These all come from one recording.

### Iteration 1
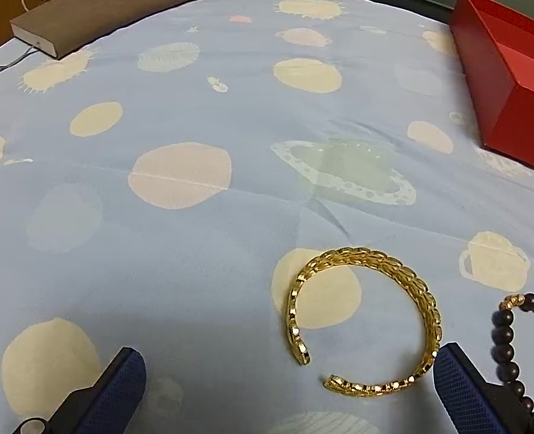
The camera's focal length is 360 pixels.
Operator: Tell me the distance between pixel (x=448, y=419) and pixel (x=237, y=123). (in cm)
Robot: Roughly 16.9 centimetres
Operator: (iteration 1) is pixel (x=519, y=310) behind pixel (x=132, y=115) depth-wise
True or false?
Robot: False

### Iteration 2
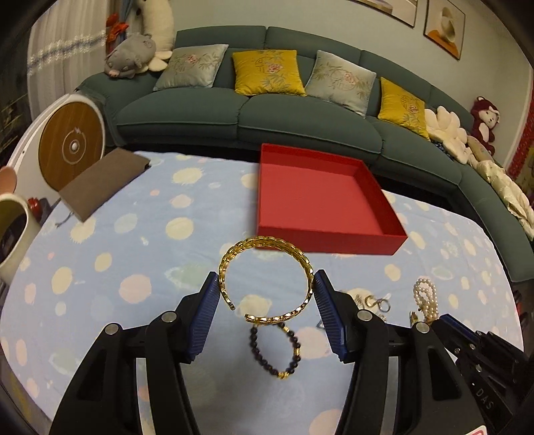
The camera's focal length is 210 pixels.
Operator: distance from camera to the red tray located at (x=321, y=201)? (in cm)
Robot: Roughly 38.4 centimetres
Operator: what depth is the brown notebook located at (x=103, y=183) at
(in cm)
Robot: Roughly 32.0 centimetres

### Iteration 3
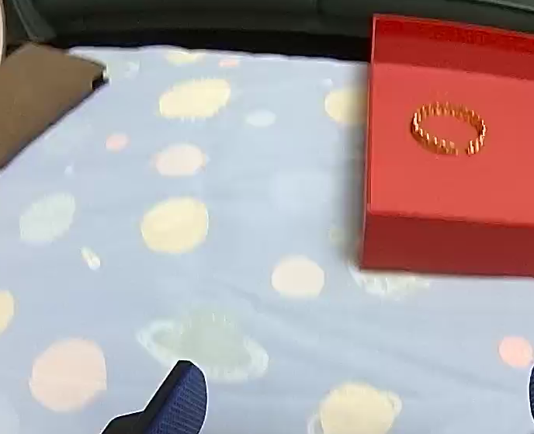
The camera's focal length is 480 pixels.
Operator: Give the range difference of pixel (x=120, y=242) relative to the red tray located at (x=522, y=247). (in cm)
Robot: Roughly 7.1 centimetres
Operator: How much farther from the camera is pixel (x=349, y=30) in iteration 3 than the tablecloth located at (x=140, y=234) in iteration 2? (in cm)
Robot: 64.9 centimetres
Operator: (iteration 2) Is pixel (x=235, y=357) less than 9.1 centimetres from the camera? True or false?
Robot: False

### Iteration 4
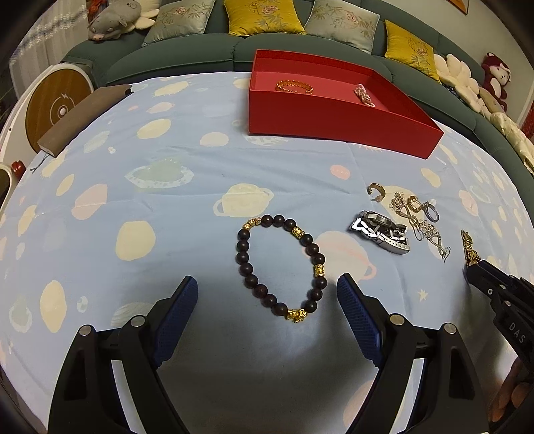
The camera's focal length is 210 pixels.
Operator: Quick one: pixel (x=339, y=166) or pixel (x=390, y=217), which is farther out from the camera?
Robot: Pixel (x=339, y=166)

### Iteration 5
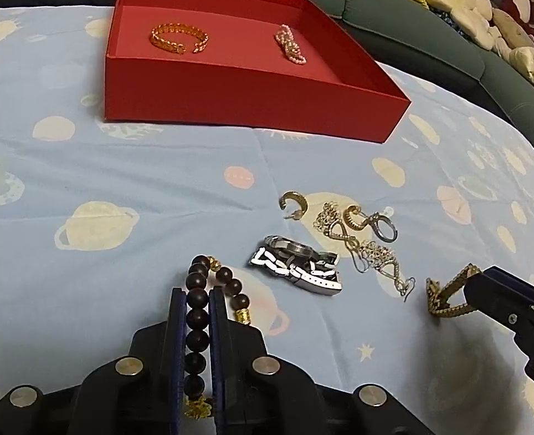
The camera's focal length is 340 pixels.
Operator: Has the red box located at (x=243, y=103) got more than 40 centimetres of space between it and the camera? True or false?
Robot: False

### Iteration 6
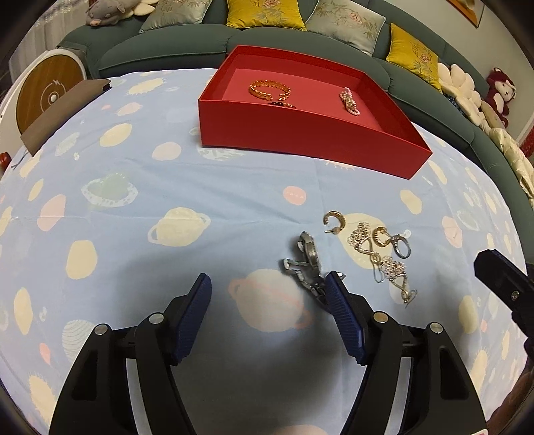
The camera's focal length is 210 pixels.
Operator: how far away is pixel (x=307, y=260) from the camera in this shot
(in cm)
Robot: Roughly 13.0 centimetres
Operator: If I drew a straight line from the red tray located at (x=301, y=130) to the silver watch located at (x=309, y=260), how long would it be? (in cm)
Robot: Roughly 10.6 centimetres
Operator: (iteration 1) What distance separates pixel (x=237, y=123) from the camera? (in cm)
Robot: Roughly 19.0 centimetres
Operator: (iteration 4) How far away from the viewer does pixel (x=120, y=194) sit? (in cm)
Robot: Roughly 14.8 centimetres
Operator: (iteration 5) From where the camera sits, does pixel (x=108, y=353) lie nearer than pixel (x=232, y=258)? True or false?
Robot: True
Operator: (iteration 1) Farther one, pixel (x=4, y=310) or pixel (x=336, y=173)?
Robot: Pixel (x=336, y=173)
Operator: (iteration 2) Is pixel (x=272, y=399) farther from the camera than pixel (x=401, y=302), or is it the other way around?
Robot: Pixel (x=401, y=302)
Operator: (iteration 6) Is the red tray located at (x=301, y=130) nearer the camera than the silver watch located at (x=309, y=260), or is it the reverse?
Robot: The silver watch
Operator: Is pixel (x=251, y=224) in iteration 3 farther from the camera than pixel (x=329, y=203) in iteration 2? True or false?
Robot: False
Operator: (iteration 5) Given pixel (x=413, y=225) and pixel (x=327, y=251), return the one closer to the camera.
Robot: Pixel (x=327, y=251)
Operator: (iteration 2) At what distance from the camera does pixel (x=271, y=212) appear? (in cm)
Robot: Roughly 34.2 centimetres
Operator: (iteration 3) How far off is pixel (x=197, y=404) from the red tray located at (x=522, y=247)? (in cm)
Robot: Roughly 19.3 centimetres
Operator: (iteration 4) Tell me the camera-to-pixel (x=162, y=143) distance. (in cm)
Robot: Roughly 18.6 centimetres
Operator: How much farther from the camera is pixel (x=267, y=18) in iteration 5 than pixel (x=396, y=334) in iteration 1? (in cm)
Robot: 27.5 centimetres
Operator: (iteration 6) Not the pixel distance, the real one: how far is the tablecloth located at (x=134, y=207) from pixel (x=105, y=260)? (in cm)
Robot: Roughly 4.7 centimetres
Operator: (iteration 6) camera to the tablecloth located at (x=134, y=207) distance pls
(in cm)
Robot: Roughly 13.7 centimetres
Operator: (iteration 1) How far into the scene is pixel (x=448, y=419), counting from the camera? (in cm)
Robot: Roughly 10.1 centimetres
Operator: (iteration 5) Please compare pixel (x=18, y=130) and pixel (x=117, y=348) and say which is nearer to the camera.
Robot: Pixel (x=117, y=348)
